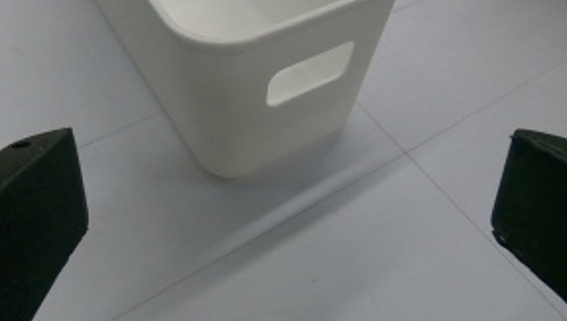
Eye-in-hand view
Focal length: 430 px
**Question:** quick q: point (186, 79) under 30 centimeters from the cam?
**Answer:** Yep.

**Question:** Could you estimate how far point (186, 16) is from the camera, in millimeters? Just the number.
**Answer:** 280

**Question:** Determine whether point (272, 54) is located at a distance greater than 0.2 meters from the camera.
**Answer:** Nope.

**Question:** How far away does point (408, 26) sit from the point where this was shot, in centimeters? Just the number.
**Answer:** 29

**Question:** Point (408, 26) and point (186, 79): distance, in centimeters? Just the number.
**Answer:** 19

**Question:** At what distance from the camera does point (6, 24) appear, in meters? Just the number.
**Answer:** 0.27

